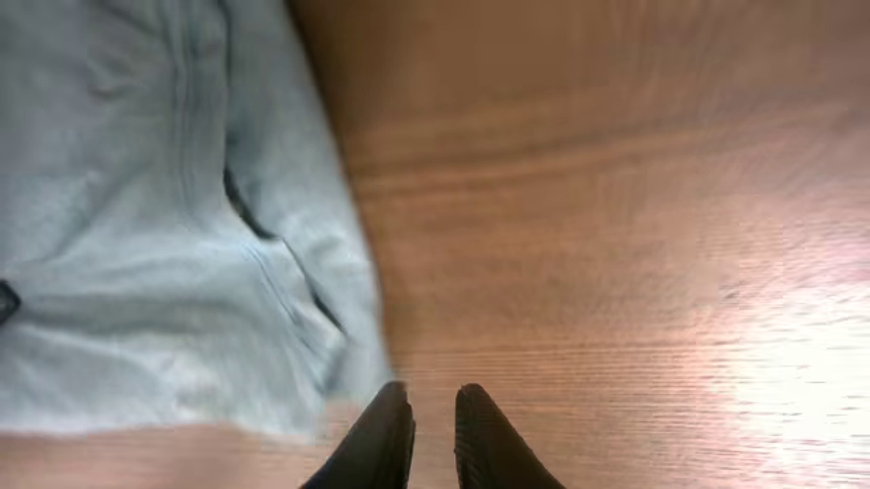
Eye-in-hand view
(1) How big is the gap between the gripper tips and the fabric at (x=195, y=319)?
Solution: 19 centimeters.
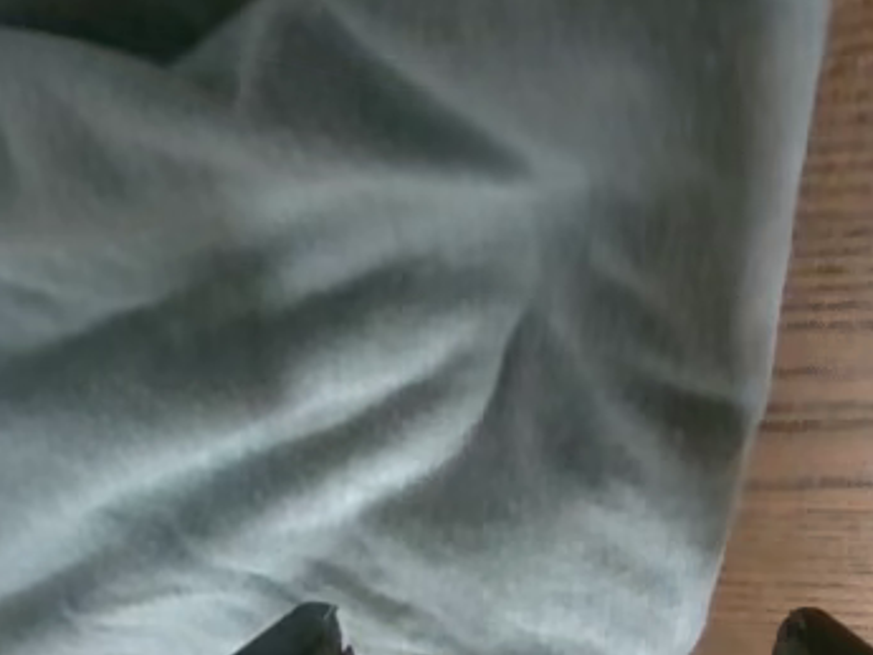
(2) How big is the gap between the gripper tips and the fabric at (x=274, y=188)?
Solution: 6 centimeters.
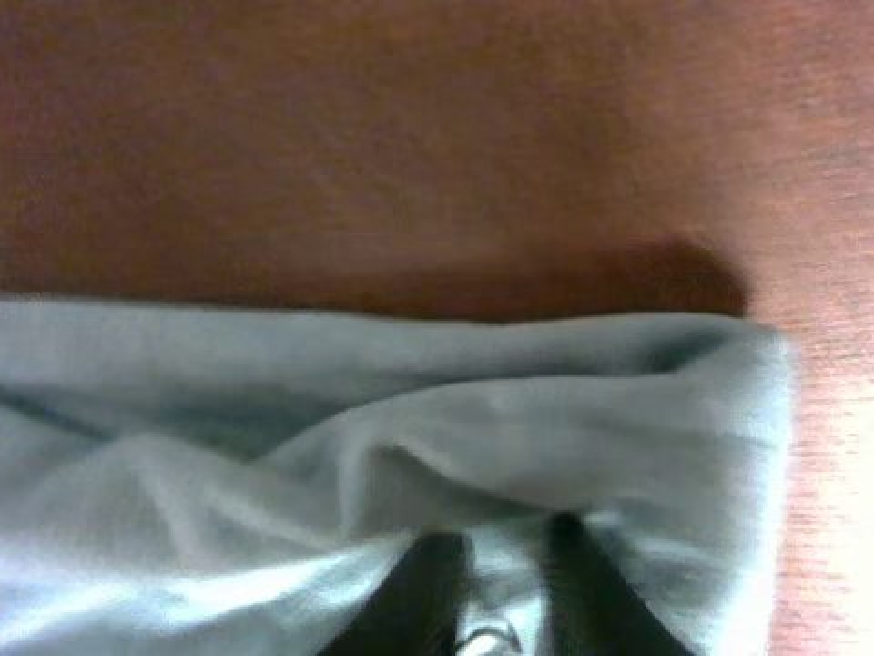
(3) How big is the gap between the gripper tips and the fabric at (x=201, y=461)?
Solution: 5 centimeters.
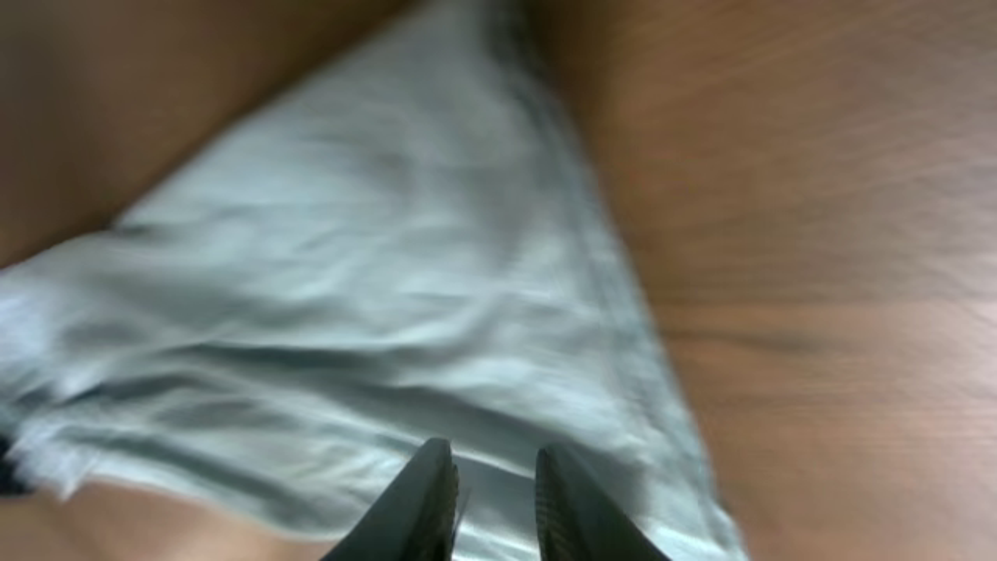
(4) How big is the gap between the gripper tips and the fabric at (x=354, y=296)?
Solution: 7 centimeters.
